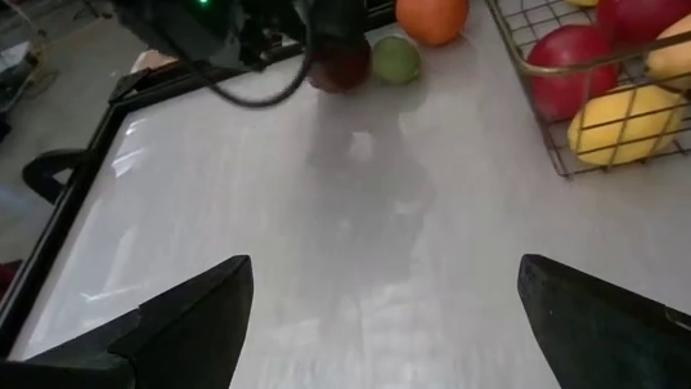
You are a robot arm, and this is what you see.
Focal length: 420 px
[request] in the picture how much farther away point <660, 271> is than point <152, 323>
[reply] 18.2cm.
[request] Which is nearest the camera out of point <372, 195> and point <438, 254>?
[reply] Point <438, 254>.
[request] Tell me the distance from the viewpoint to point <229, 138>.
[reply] 49.5cm.
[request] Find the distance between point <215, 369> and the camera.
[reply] 8.4cm.
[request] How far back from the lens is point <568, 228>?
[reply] 28.7cm.
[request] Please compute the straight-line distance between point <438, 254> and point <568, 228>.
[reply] 9.1cm.
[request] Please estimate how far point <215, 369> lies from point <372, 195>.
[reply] 28.9cm.
